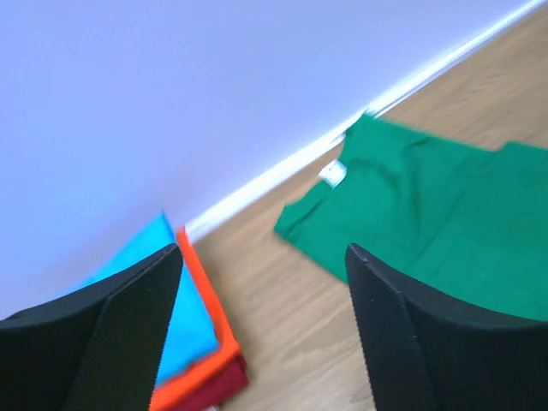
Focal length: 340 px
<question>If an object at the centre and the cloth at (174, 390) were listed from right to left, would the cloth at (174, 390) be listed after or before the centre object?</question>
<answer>after</answer>
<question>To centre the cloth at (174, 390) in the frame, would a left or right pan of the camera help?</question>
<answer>left</answer>
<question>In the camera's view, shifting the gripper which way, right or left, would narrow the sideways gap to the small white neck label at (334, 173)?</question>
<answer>right</answer>
